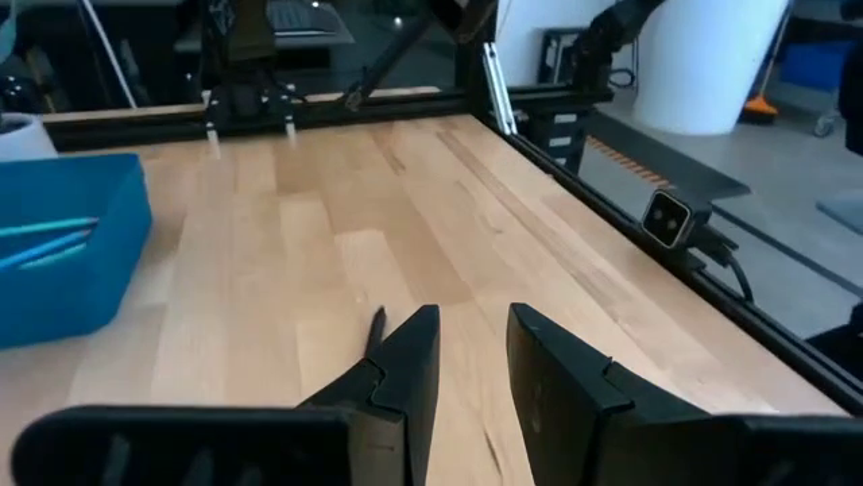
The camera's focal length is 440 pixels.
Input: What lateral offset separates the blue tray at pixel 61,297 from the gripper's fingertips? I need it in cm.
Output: 26.3 left
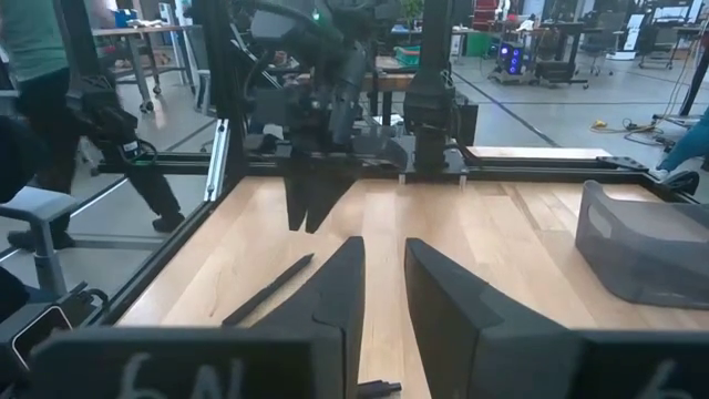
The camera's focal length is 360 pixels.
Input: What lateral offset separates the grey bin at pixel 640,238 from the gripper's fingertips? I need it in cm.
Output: 26.2 right
